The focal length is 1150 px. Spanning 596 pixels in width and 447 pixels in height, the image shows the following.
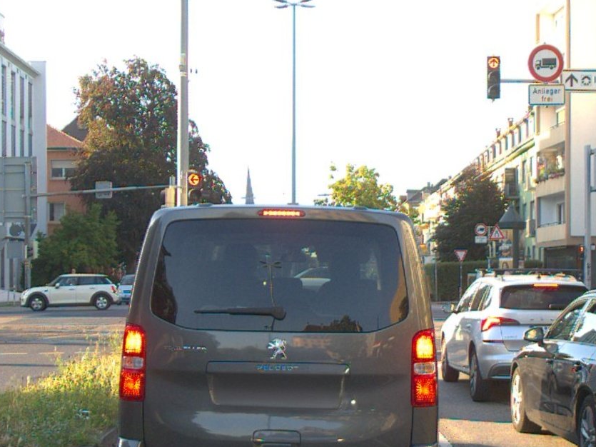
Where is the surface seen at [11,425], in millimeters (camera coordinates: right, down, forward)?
(-2553, 1709, 10255)

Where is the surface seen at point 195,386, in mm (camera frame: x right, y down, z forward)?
(-557, 846, 6255)

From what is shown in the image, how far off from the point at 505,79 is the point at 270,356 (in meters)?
17.8

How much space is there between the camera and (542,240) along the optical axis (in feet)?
238

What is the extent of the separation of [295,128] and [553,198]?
23899mm

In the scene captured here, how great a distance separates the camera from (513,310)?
13878mm

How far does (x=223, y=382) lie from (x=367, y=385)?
78 cm

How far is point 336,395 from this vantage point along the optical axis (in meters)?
6.24

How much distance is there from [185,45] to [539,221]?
55.1 meters

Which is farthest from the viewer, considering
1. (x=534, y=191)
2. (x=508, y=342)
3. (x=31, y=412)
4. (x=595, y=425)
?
(x=534, y=191)

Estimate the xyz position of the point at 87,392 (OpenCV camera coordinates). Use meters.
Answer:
(-2.00, 1.53, 10.95)

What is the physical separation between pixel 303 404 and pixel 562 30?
6554 cm

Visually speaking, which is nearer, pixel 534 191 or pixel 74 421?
pixel 74 421

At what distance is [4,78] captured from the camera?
79296 millimetres

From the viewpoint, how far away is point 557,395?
986 cm

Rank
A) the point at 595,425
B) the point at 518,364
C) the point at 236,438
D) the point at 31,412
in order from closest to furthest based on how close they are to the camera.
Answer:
the point at 236,438
the point at 595,425
the point at 31,412
the point at 518,364

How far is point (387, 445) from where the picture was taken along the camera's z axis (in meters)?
6.25

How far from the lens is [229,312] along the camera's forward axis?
625 centimetres

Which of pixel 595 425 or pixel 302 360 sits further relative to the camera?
pixel 595 425

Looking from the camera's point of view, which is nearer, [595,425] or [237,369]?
[237,369]

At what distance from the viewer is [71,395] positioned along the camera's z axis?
1092 cm

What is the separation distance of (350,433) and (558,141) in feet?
214

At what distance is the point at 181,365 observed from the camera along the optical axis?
6266mm
